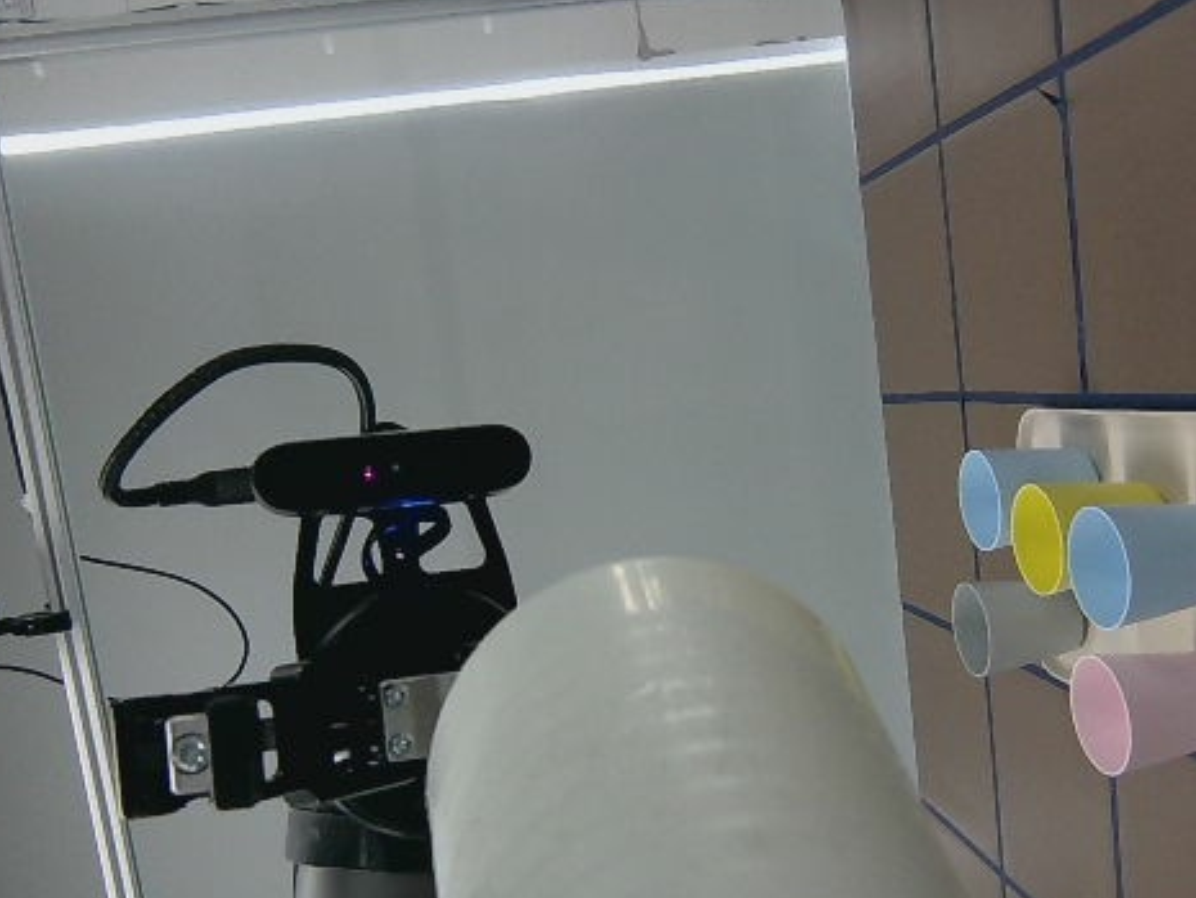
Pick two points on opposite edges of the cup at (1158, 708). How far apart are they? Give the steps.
Real span ≈ 6.6 cm
Edge pixels: (1155, 655), (1162, 763)
Span in the image = √((1162 − 1155)² + (763 − 655)²) = 108 px
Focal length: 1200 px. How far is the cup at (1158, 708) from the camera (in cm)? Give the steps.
Distance from the camera = focal length × real span / span in the image = 1200 × 6.6 / 108 = 73.3 cm
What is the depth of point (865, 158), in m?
1.279
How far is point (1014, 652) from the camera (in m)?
0.925
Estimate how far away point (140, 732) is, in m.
0.291
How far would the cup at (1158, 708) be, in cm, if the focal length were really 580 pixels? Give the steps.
Distance from the camera = focal length × real span / span in the image = 580 × 6.6 / 108 = 35.4 cm
